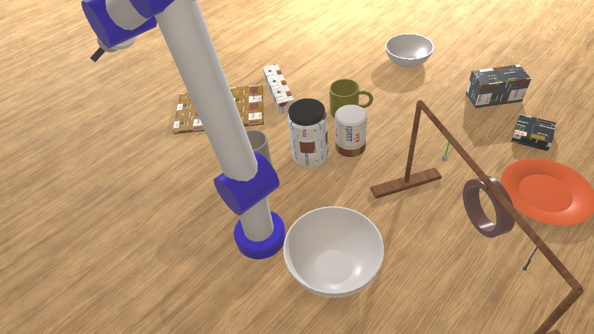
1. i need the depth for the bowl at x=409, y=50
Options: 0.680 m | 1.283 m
1.283 m
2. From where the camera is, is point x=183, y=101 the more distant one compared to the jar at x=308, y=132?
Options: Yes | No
Yes
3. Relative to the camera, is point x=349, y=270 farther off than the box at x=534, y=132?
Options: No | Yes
No
